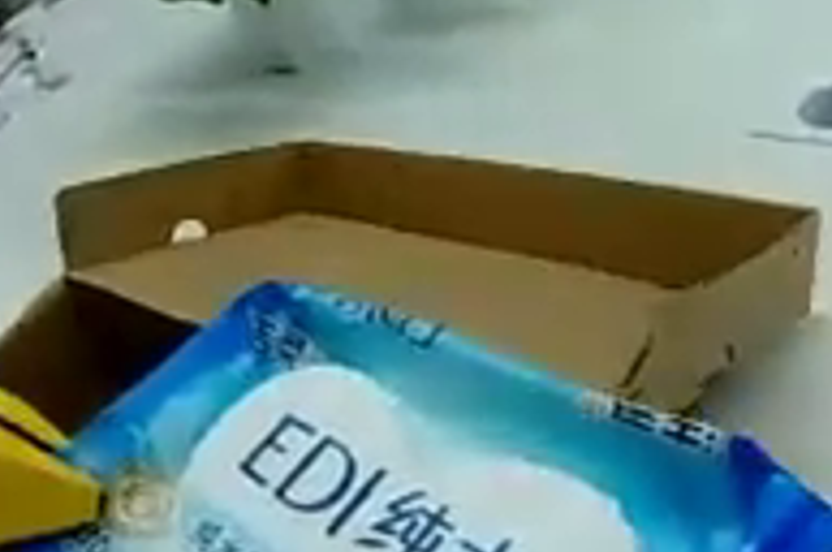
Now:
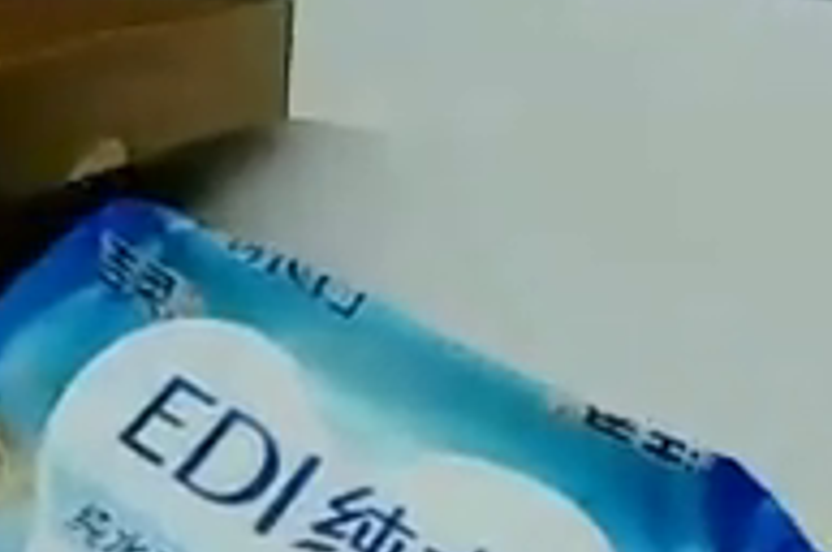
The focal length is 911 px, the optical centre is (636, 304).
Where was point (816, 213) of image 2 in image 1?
out of view
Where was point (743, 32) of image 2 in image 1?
out of view
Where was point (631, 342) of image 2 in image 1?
out of view
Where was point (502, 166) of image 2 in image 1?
out of view
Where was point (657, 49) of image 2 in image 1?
out of view
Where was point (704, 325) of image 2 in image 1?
out of view
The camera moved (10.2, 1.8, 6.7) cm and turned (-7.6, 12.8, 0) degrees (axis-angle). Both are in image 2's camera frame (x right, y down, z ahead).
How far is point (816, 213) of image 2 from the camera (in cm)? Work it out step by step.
In image 1: out of view, so can't triangulate
Estimated depth ≈ 24.5 cm
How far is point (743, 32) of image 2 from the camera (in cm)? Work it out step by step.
In image 1: out of view, so can't triangulate
Estimated depth ≈ 30.4 cm
